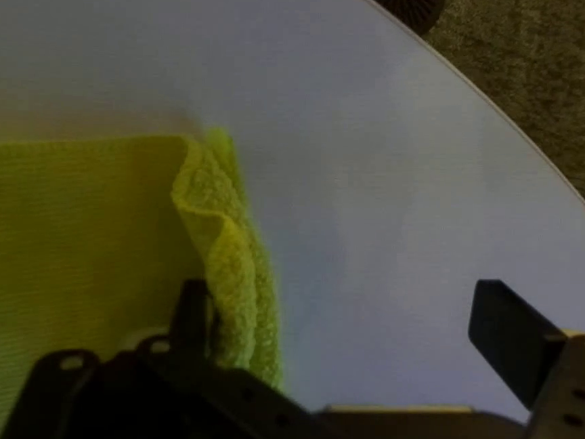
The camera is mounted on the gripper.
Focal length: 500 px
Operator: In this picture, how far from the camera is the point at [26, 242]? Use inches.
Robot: 5.9 inches.
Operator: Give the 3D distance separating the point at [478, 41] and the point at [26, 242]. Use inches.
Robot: 46.7 inches.
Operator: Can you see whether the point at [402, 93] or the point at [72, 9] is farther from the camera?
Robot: The point at [402, 93].
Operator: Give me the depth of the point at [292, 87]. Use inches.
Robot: 7.0 inches.
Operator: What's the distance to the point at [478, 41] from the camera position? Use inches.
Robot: 45.3 inches.
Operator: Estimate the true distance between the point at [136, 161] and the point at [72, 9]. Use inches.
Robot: 1.9 inches.
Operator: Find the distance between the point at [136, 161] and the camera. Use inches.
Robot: 6.2 inches.
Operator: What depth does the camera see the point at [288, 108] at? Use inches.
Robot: 7.0 inches.
